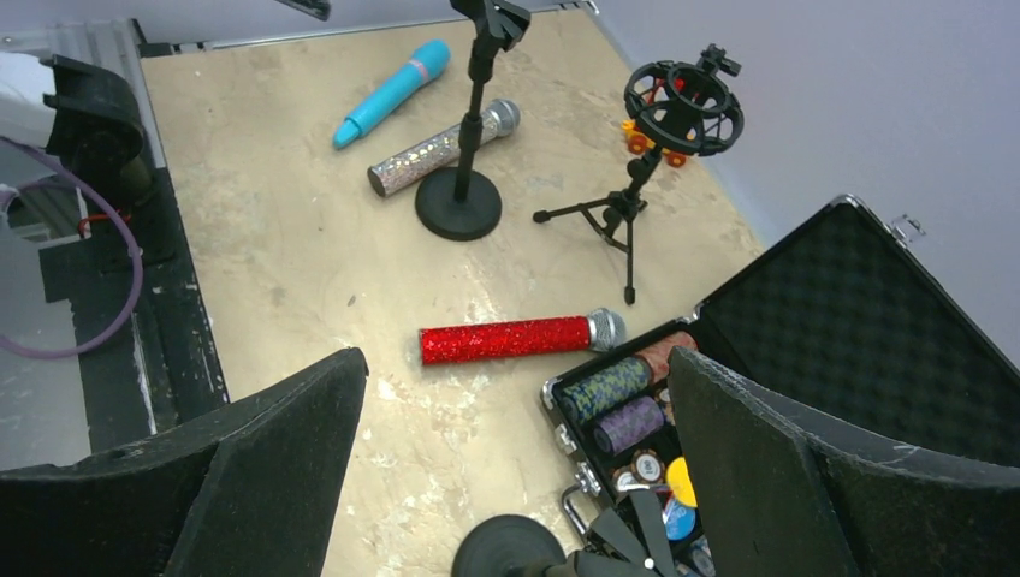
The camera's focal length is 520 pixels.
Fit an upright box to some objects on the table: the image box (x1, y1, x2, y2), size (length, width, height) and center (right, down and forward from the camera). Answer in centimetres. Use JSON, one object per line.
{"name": "red glitter microphone", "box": [420, 309, 625, 365], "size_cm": [21.9, 3.9, 4.8], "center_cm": [1.4, 6.0, 56.9]}

